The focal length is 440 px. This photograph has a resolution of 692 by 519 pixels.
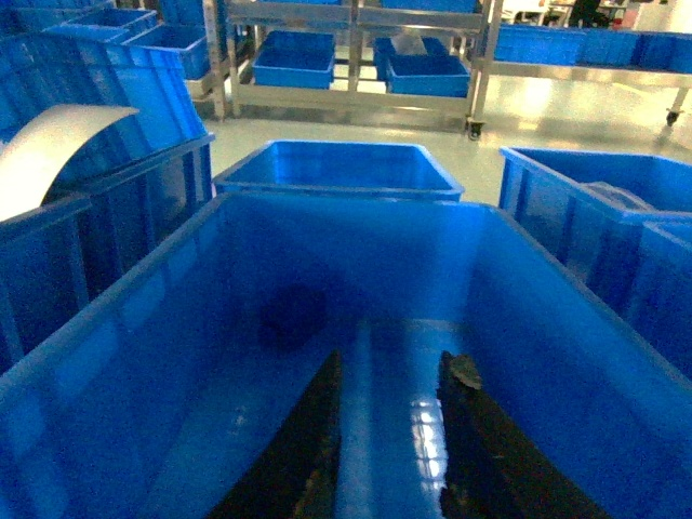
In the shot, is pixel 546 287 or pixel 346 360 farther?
pixel 346 360

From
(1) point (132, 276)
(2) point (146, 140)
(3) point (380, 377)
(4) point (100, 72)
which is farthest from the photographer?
(2) point (146, 140)

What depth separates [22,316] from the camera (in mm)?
391

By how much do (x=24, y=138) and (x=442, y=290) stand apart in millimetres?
474

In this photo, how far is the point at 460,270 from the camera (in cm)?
51.1

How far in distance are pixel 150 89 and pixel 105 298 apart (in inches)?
22.03

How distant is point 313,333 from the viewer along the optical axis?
0.506 m

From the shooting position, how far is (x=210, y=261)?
0.417 meters

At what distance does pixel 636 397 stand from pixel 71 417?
0.289 m

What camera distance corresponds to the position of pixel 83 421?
0.735 feet

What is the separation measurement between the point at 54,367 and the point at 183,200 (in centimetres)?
62.7

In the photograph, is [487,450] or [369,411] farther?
[369,411]

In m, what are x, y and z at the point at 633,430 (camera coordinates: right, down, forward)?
(0.147, 0.085, 0.231)

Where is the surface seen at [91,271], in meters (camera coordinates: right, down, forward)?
(-0.302, 0.001, 0.496)

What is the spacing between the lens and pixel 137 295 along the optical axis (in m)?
0.278

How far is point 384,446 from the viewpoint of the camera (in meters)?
0.366

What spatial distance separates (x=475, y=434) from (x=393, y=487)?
289 mm

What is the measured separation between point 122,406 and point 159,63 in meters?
0.663

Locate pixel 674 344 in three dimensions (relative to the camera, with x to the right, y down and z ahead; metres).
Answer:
(0.304, 0.070, 0.416)

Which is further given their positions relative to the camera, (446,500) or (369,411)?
(369,411)

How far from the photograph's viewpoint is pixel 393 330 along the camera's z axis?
524mm

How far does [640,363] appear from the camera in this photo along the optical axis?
23.1 cm

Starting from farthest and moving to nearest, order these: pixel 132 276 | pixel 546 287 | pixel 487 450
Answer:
pixel 546 287
pixel 132 276
pixel 487 450
